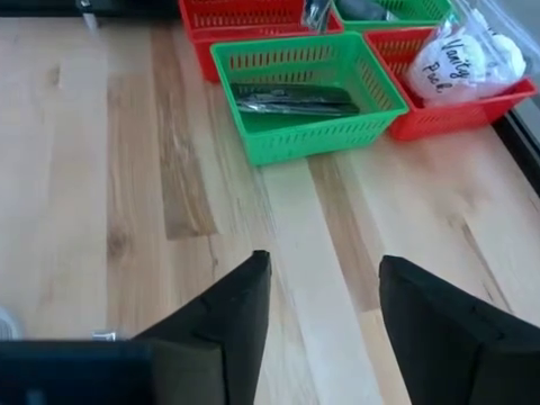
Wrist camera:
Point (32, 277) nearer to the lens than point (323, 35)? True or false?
True.

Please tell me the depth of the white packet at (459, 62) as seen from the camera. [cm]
34.2 centimetres.

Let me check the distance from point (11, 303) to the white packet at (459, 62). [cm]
42.1 centimetres.

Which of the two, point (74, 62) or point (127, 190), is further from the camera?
Point (74, 62).

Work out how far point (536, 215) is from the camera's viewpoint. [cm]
34.0 centimetres.

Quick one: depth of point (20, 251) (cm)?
27.5 centimetres.

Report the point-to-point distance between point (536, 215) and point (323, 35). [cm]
27.2 centimetres.

